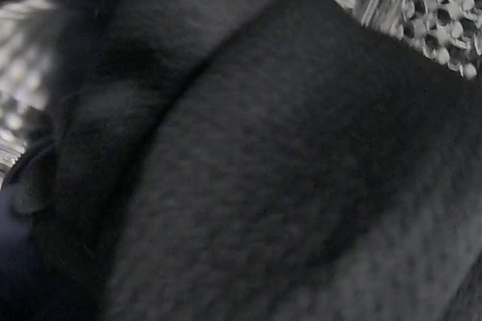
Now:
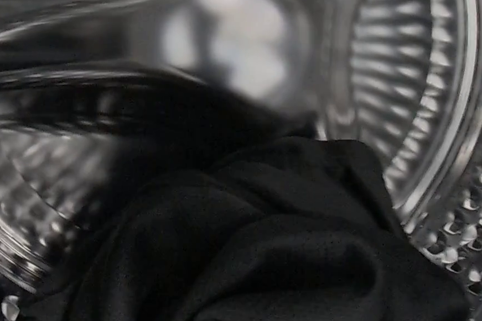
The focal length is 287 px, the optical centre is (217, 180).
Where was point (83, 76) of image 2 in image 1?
out of view
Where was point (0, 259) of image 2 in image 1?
out of view
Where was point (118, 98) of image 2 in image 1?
out of view
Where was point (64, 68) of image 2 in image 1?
out of view
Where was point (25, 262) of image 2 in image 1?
out of view
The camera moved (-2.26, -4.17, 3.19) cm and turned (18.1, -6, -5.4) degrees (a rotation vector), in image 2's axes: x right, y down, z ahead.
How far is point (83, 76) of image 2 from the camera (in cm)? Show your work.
Same point in image 1: out of view, so can't triangulate
Depth by eye ≈ 14.7 cm
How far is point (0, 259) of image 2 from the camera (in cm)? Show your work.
Same point in image 1: out of view, so can't triangulate
Depth by eye ≈ 19.4 cm
